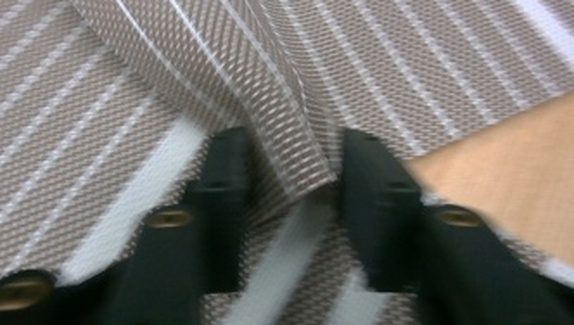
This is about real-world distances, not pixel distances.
1. How far do you reckon the point at <308, 206> is from the point at <227, 108>?
~3.5 cm
2. Which is at a greater distance from the camera, the point at <94, 163> or the point at <412, 265>?
the point at <94, 163>
3. How far from the camera would you say the point at <139, 149> is?
~11.6 cm
4. Where along the depth axis is the point at <106, 156>, counting from the camera?
~11.4 cm
5. how far is it the point at <94, 163> to the point at <106, 156>
~0.4 cm
6. Is the point at <227, 108> more distant from the camera than 20 cm? Reply YES or NO.
NO
7. Find out if the point at <120, 45> is farther than 20 cm from the camera
Reply YES or NO.
NO
8. the depth at the point at <308, 206>?
~10.0 cm
